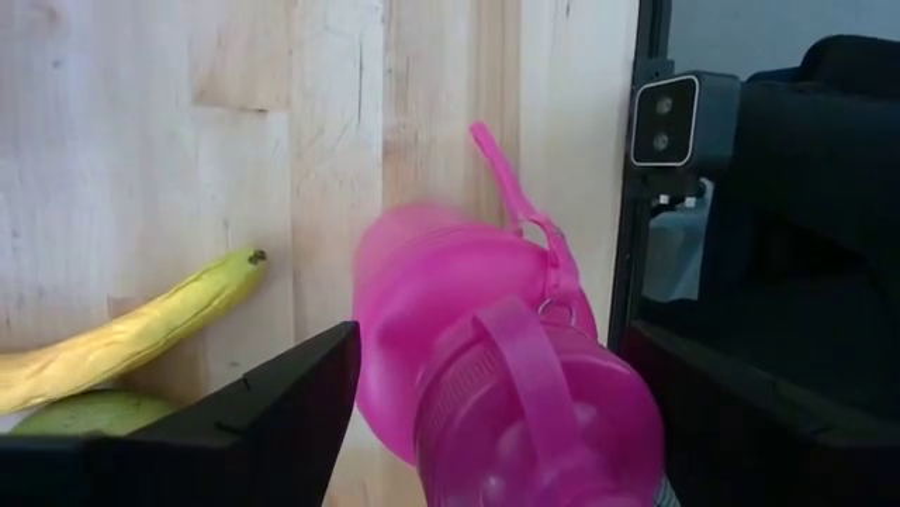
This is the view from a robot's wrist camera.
Input: Seen from the reverse side of a transparent slide of this photo, which side of the banana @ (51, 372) is the pink bottle @ (498, 399) on: right or left?
Output: Left
Input: After a vertical flip (top swapped with bottom), which half of the image would the banana be in, left or right?
Output: Left
